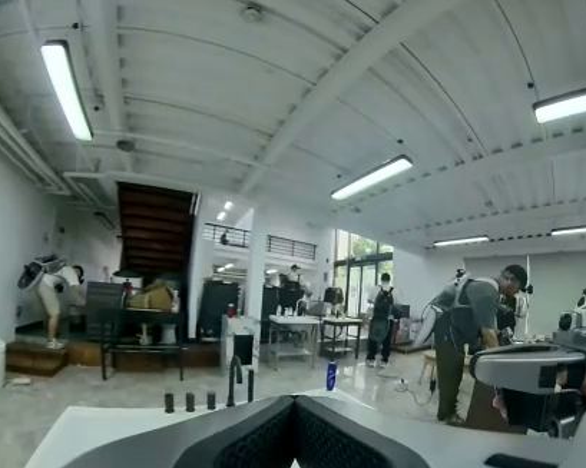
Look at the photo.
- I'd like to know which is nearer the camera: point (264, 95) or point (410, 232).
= point (264, 95)
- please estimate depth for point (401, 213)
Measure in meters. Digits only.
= 4.20
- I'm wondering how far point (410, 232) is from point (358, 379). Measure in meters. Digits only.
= 3.82
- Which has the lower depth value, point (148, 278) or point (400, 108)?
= point (400, 108)
